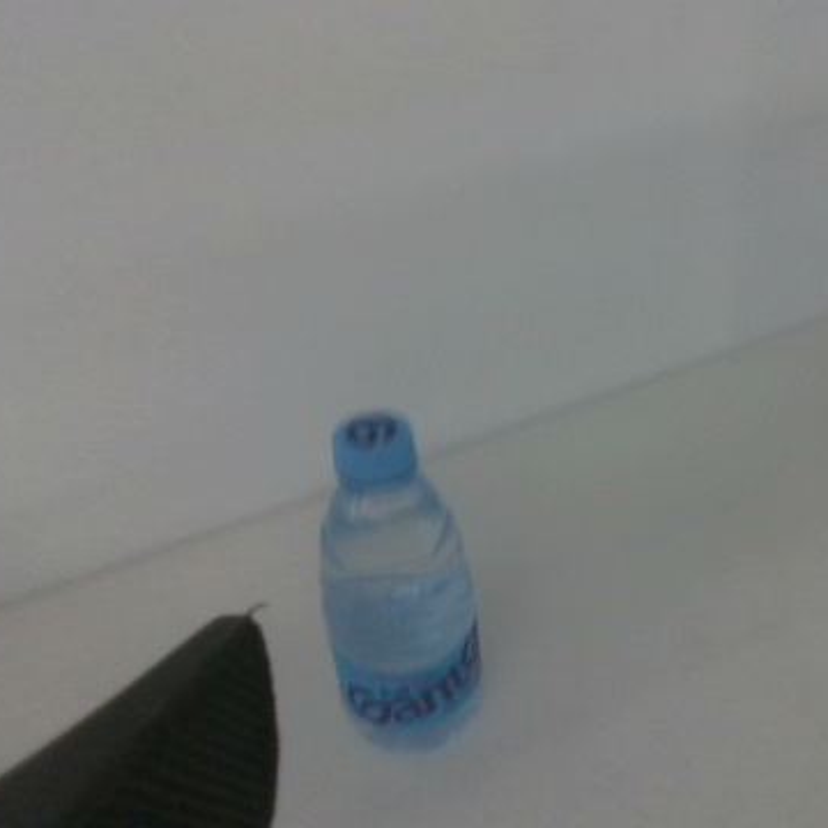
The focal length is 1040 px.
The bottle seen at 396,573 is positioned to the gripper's left.
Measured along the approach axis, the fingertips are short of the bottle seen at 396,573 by 26 centimetres.
